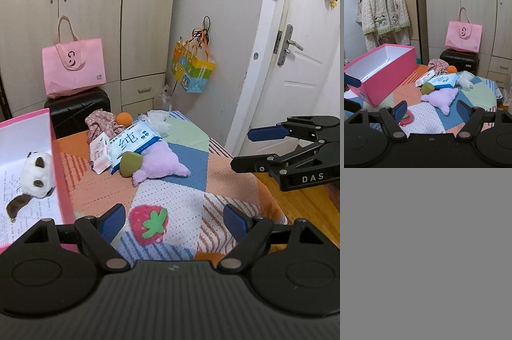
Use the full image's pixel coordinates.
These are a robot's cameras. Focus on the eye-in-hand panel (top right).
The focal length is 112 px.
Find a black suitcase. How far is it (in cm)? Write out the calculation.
Pixel: (460, 62)
Opposite edges: (439, 56), (478, 65)
Apparent size = sqrt((478 - 439)**2 + (65 - 56)**2) = 40 px
Actual size ~ 36.3 cm
Distance from the camera = focal length * actual size / apparent size = 112 * 36.3 / 40 = 101.6 cm
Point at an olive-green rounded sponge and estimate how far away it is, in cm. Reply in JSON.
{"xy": [428, 88], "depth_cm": 35.7}
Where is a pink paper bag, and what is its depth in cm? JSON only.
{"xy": [463, 37], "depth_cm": 92.2}
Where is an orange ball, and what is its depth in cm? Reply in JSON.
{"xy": [451, 68], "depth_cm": 44.9}
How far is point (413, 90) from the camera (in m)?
0.411
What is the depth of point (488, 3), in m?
0.750
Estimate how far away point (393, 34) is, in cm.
126.4
